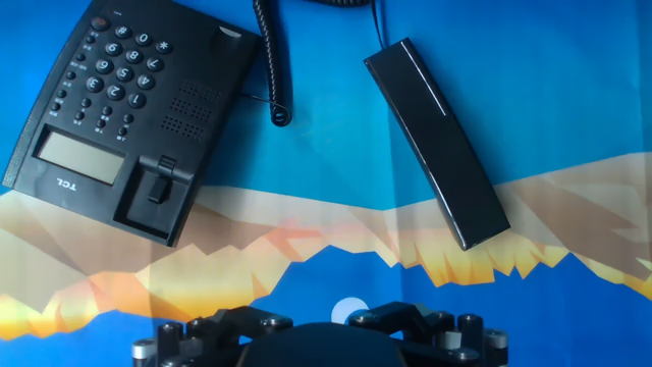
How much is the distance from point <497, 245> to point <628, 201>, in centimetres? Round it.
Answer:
Roughly 13 cm in a straight line.
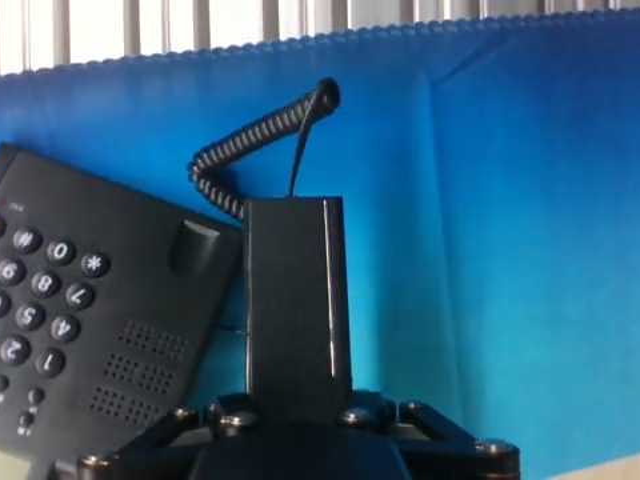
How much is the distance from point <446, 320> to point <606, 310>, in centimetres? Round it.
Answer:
Roughly 9 cm in a straight line.
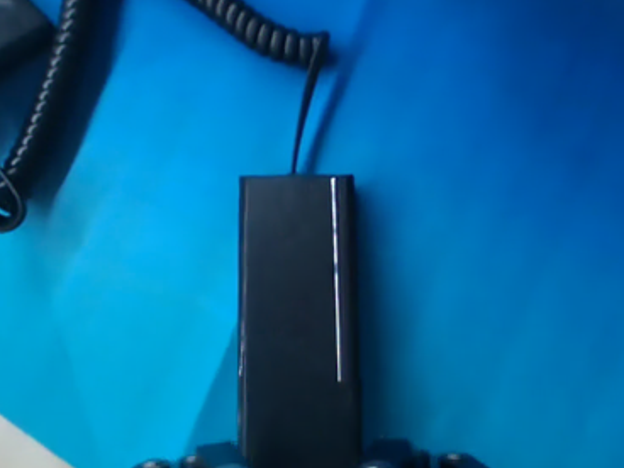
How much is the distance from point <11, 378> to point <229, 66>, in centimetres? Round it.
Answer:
Roughly 15 cm in a straight line.
